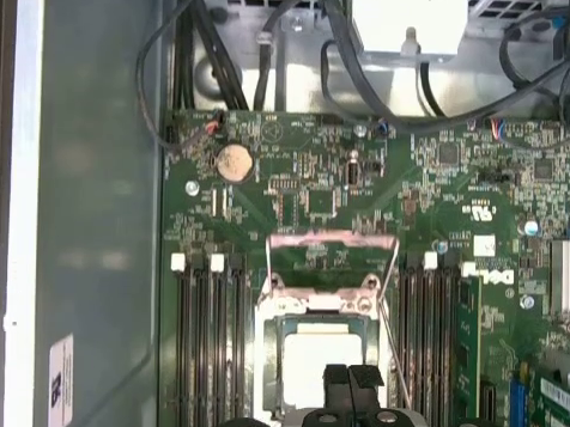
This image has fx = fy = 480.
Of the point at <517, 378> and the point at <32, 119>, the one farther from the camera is the point at <517, 378>.
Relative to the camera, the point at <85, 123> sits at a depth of 17.5 cm.
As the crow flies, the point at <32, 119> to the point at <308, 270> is 17.8 cm.
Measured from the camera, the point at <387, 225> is 27.3 cm away.
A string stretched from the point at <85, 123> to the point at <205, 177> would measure 10.3 cm.
